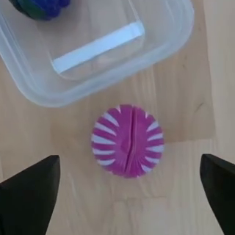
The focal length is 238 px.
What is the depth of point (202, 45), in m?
0.199
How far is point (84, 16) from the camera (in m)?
0.199
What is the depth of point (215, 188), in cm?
9.2
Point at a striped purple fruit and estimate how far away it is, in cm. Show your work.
Location: (127, 140)
Edge pixels: (92, 130), (163, 151)
Apparent size = sqrt((163 - 92)^2 + (151 - 130)^2) = 74 px
Actual size ≈ 5.3 cm
Distance from the camera = focal length * actual size / apparent size = 238 * 5.3 / 74 = 17.0 cm
